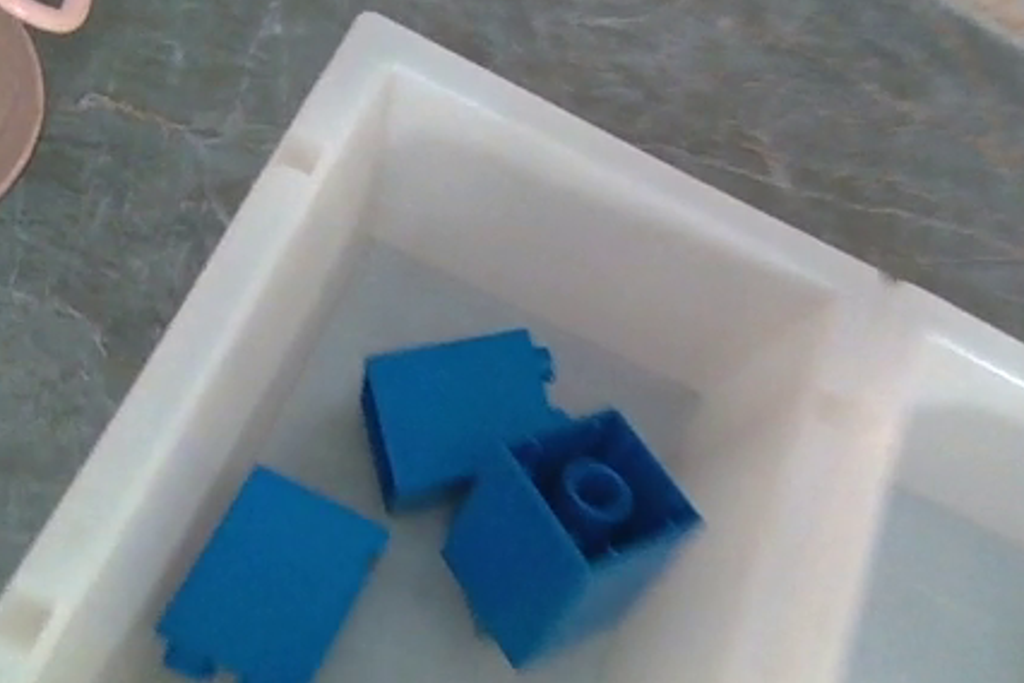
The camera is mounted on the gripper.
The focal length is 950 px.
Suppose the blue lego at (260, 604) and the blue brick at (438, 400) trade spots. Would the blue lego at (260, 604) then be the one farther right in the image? yes
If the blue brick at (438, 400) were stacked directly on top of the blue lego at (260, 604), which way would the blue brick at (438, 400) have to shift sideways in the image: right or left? left
